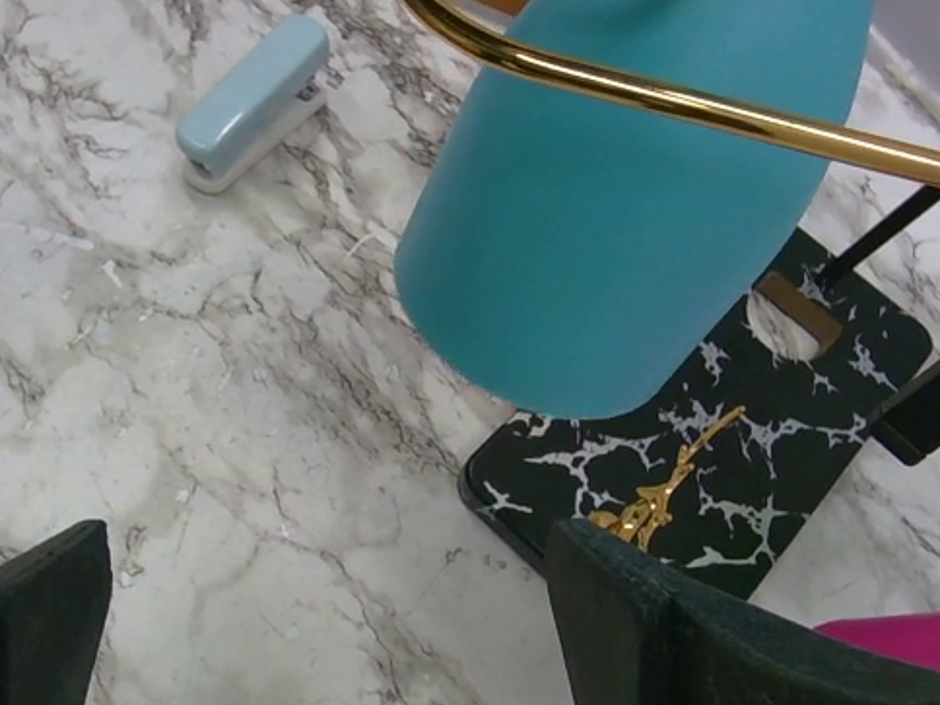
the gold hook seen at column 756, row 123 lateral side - right
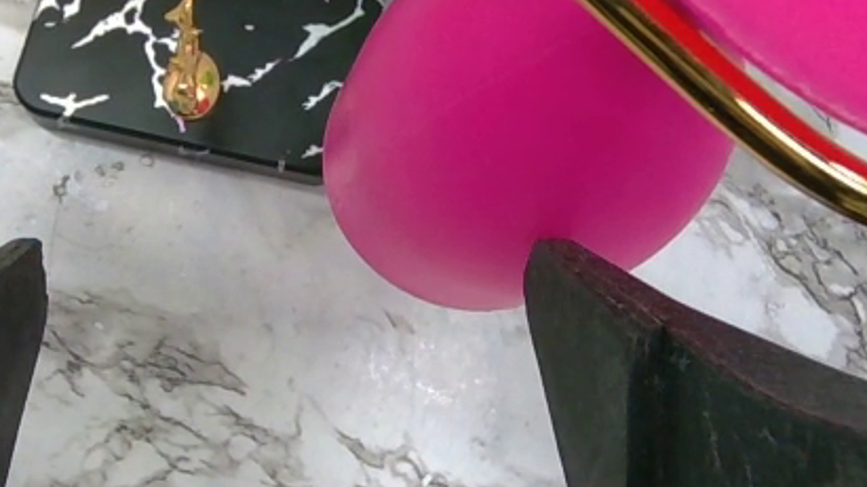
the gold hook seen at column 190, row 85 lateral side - left
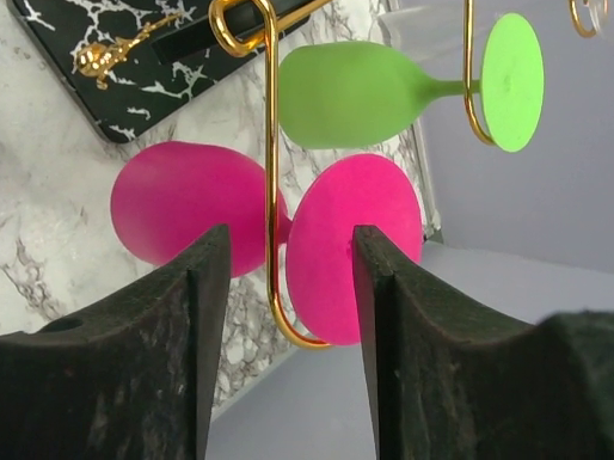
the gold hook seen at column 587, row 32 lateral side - right
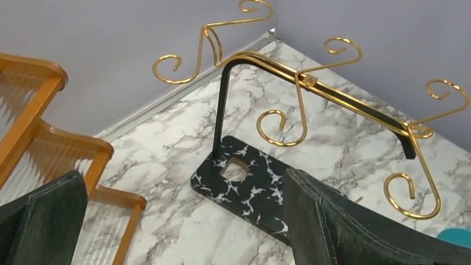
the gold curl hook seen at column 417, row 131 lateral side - right
